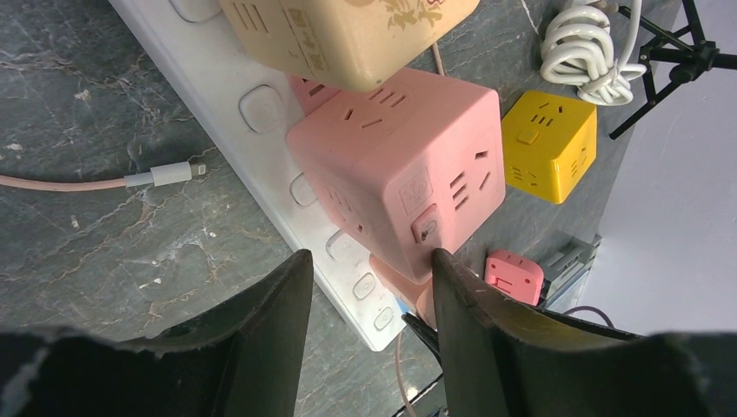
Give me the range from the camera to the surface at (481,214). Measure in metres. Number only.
0.158

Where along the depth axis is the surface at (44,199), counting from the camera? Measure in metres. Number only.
0.132

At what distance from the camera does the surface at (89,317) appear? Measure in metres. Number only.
0.158

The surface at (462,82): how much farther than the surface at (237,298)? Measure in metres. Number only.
0.035

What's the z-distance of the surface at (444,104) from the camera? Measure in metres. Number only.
0.127

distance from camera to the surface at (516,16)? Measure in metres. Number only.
0.264

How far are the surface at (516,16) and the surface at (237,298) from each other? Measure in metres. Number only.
0.269

